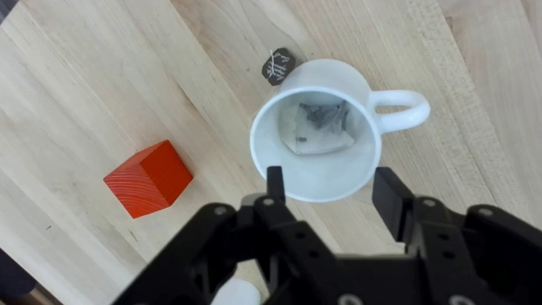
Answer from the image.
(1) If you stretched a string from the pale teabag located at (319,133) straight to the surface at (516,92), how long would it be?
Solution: about 14.6 cm
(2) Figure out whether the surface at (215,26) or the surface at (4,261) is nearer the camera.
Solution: the surface at (215,26)
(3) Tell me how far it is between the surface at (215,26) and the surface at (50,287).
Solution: about 50.9 cm
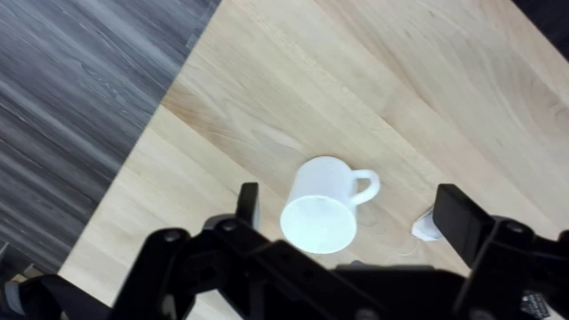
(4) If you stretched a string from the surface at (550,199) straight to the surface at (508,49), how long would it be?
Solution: about 18.4 cm
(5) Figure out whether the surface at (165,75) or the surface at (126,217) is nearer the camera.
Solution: the surface at (126,217)
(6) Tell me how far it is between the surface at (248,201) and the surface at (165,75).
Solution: about 140.9 cm
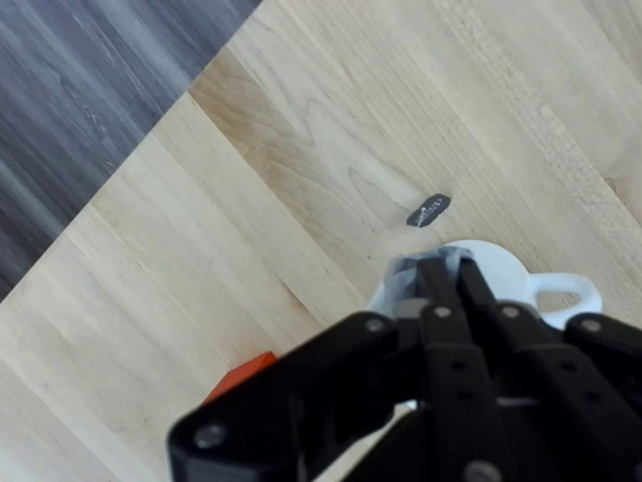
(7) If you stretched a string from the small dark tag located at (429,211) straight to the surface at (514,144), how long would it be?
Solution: about 6.5 cm
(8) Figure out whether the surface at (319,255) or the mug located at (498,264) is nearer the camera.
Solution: the mug located at (498,264)
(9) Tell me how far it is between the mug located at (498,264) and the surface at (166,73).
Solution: about 126.4 cm
